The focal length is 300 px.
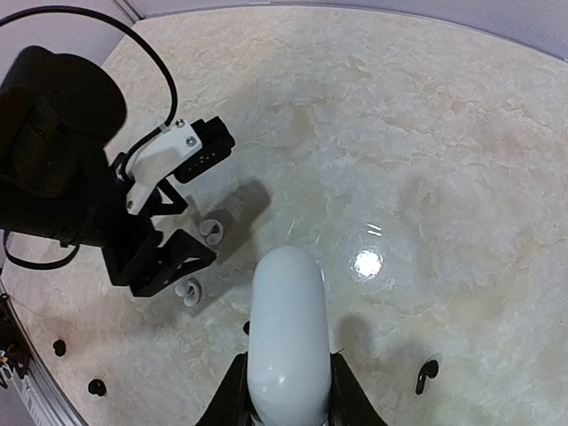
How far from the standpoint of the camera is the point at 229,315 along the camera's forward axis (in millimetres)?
281

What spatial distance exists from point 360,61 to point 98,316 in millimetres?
469

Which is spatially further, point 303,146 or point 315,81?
point 315,81

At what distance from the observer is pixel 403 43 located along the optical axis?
1.046 ft

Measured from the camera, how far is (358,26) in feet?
1.15

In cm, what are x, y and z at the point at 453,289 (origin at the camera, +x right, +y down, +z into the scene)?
(14.2, 6.6, 22.5)

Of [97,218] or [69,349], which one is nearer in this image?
[97,218]

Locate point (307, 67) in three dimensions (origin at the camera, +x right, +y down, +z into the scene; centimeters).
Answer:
(2.8, -18.0, 35.0)

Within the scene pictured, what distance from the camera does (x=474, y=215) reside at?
0.778 feet

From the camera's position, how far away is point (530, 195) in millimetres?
222

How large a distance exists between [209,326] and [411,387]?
0.655 ft

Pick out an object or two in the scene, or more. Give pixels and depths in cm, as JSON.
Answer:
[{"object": "charging case", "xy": [284, 328], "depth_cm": 7.7}]

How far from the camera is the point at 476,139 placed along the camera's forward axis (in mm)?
256

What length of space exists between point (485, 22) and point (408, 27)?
112 mm

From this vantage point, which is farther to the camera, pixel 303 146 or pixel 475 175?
pixel 303 146

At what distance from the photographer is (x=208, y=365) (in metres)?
0.27

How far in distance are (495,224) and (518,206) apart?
1.26 inches

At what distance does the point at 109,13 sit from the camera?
0.56 metres
